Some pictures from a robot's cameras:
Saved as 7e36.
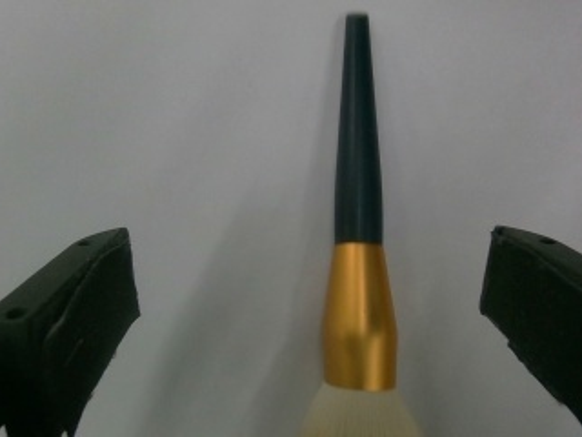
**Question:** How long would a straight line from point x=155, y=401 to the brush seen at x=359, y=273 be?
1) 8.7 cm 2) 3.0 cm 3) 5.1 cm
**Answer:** 1)

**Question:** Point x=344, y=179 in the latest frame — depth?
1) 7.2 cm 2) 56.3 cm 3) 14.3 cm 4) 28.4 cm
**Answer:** 3)

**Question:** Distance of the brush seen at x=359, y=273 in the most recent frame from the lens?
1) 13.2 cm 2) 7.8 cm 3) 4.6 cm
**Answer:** 1)

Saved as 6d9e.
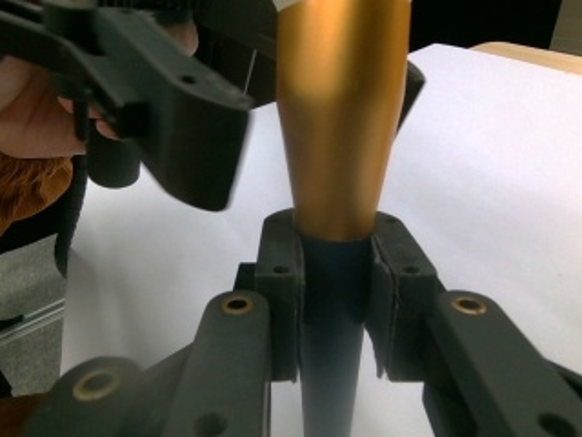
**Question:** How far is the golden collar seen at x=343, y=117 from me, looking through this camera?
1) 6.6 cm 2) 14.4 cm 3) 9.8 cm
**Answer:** 1)

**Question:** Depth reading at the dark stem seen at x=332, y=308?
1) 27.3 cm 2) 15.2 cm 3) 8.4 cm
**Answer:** 3)

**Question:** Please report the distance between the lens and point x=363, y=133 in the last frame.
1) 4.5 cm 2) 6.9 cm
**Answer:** 2)

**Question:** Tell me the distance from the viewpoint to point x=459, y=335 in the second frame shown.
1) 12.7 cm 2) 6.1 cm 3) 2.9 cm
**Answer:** 2)

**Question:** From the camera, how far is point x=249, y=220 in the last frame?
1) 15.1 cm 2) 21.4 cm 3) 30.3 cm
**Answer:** 3)

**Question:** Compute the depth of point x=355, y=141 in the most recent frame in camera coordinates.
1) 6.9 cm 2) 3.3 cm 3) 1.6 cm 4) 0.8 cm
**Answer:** 1)

